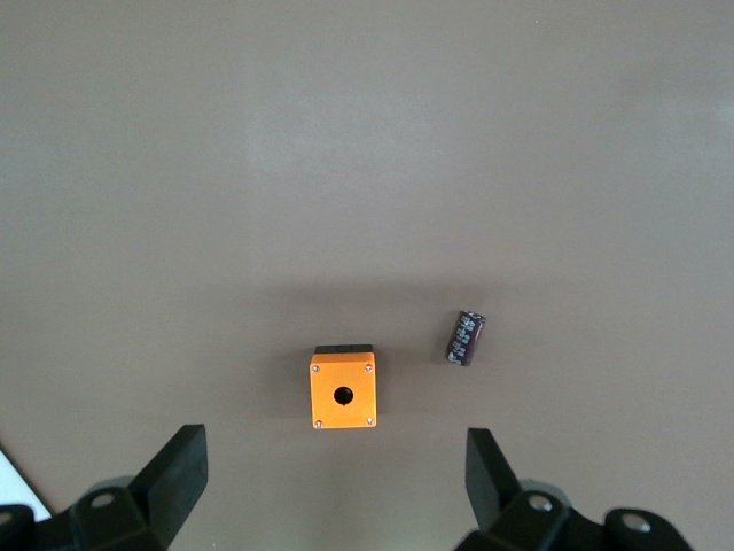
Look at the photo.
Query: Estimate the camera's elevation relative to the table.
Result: The camera is at 52.6 cm.
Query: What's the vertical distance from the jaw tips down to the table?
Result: The tips are 37.5 cm up.
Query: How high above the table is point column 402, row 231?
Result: It's 0.0 cm up.
